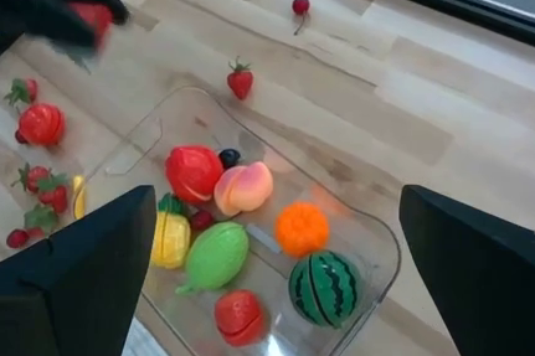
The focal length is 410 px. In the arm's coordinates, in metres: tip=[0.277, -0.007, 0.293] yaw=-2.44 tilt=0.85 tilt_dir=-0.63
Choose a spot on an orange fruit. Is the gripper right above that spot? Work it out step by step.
Orange fruit: pixel (299, 227)
Going straight down, the gripper lands at: (344, 291)
Gap right in the picture ≈ -0.037 m
Gap up in the picture ≈ 0.057 m
Picture right, in the arm's axes = (cos(yaw), sin(yaw)) = (cos(-2.44), sin(-2.44)) = (-0.764, -0.645)
Picture up, in the arm's axes = (-sin(yaw), cos(yaw)) = (0.645, -0.764)
Move = gap right × picture right + gap up × picture up = -0.037 × (-0.764, -0.645) + 0.057 × (0.645, -0.764) = (0.065, -0.020) m
Goal = tip + move = (0.277, -0.007) + (0.065, -0.020) = (0.342, -0.027) m
Length of the move = √(0.065² + (-0.020)²) = 0.068 m
Lined up (within 0.02 m)? 0.068 ≥ 0.02, so no
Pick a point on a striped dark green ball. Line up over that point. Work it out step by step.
Striped dark green ball: pixel (324, 287)
Going straight down, the gripper lands at: (344, 291)
Gap right in the picture ≈ -0.016 m
Gap up in the picture ≈ 0.003 m
Picture right, in the arm's axes = (cos(yaw), sin(yaw)) = (cos(-2.44), sin(-2.44)) = (-0.764, -0.645)
Picture up, in the arm's axes = (-sin(yaw), cos(yaw)) = (0.645, -0.764)
Move = gap right × picture right + gap up × picture up = -0.016 × (-0.764, -0.645) + 0.003 × (0.645, -0.764) = (0.014, 0.008) m
Goal = tip + move = (0.277, -0.007) + (0.014, 0.008) = (0.291, 0.001) m
Length of the move = √(0.014² + 0.008²) = 0.016 m
Already lined up (within 0.02 m)? 0.016 < 0.02, so yes
